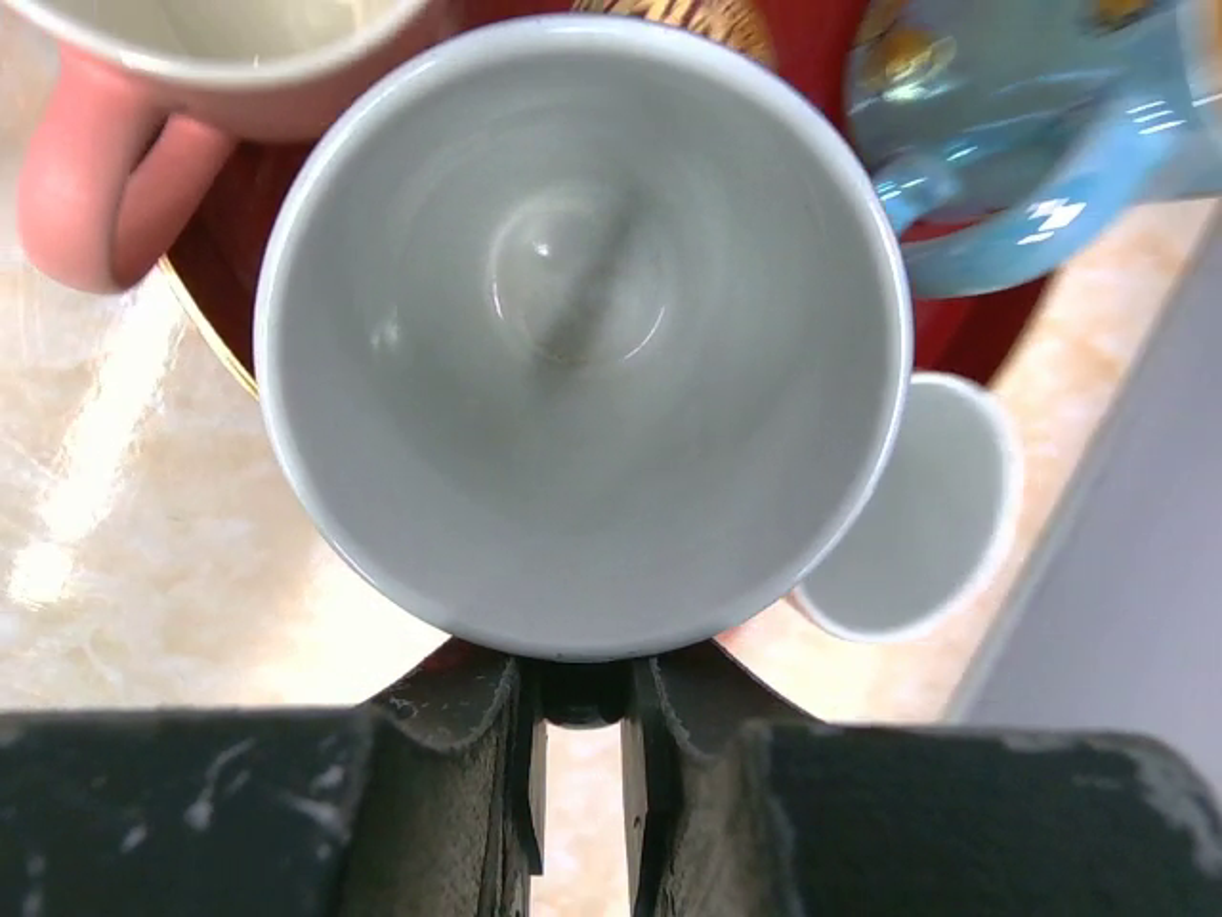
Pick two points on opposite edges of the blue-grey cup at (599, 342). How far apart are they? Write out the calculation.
Actual size: about 6.9 cm
Edges: (267, 245), (895, 429)
Apparent size = sqrt((895 - 267)^2 + (429 - 245)^2) = 654 px
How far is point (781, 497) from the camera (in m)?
0.095
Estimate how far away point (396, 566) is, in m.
0.086
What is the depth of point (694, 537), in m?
0.101
